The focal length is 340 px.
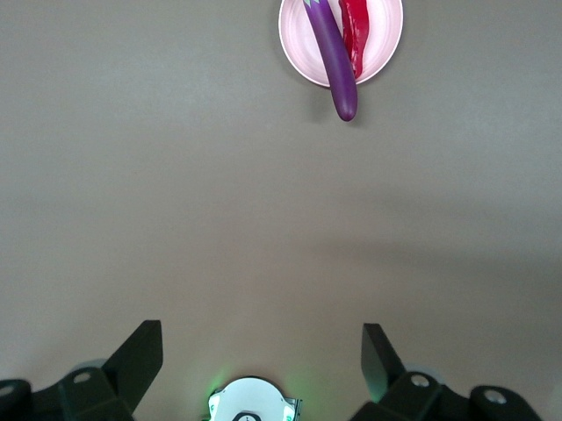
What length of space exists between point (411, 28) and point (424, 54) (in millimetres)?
48

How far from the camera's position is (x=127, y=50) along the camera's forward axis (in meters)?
0.593

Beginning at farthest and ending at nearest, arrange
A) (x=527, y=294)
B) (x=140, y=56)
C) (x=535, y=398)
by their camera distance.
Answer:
1. (x=535, y=398)
2. (x=527, y=294)
3. (x=140, y=56)

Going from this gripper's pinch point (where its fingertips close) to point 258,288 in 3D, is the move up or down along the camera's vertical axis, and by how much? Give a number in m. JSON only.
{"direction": "down", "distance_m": 0.088}

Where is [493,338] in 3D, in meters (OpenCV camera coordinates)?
(0.423, 0.252, 0.681)

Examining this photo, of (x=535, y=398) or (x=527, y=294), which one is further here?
(x=535, y=398)

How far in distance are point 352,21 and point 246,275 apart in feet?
1.596

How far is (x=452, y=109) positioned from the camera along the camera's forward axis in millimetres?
588

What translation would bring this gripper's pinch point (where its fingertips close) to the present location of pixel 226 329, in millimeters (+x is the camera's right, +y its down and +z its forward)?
(-108, 178, 545)

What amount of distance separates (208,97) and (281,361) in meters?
0.550

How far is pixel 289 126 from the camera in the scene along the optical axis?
0.609m

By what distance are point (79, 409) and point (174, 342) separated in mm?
700

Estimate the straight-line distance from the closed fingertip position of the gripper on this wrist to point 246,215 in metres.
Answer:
0.494

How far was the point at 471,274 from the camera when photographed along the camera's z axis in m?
0.653

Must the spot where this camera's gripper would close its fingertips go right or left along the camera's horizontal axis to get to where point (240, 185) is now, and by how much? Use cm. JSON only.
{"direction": "left", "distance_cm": 7.1}

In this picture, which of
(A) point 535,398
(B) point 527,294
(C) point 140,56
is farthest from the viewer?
(A) point 535,398

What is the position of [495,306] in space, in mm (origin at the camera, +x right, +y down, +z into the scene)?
(418, 182, 665)

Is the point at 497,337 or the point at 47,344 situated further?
the point at 47,344

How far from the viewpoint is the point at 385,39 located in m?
0.556

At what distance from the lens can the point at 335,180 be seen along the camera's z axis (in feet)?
2.055

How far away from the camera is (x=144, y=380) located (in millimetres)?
133

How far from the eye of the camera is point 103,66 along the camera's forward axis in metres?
0.602

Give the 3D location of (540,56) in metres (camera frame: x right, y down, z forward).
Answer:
(0.427, -0.263, 0.563)

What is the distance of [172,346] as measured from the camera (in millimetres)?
726

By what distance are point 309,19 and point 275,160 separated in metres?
0.234

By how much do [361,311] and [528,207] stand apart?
0.365 meters

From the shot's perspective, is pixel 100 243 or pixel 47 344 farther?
pixel 47 344
